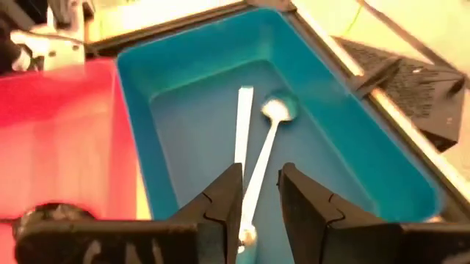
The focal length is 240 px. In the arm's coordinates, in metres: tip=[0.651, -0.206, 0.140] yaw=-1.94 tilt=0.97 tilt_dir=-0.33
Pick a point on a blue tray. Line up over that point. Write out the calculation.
Blue tray: at (352, 147)
Going straight down, the gripper lands at: (256, 233)
Error right in the image ≈ 0.092 m
Error up in the image ≈ 0.069 m
Image right, in the arm's axes = (cos(yaw), sin(yaw)) = (cos(-1.94), sin(-1.94)) = (-0.361, -0.933)
Image up, in the arm's axes = (-sin(yaw), cos(yaw)) = (0.933, -0.361)
Move = error right · image right + error up · image up = 0.092 · (-0.361, -0.933) + 0.069 · (0.933, -0.361) = (0.031, -0.111) m
Goal = tip + move = (0.651, -0.206) + (0.031, -0.111) = (0.682, -0.317) m
Distance to move = √(0.031² + (-0.111)²) = 0.115 m
Lined up before the move (within 0.02 m)? 0.115 ≥ 0.02, so no
